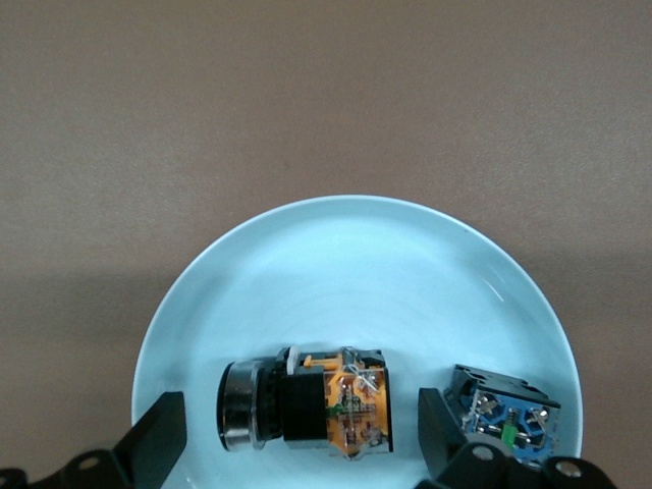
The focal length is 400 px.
Q1. Does the robot need to move its hand up or down, as its camera sees things, to point at the light blue plate @ (358, 265)? Format: JSON
A1. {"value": "up"}

Q2. How far are the fingers' ends from the orange switch @ (306, 414)? Give it in metres. Format: JSON
A2. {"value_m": 0.013}

Q3. Does the end effector have to travel left to line up with the light blue plate @ (358, 265)? Format: JSON
A3. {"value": false}

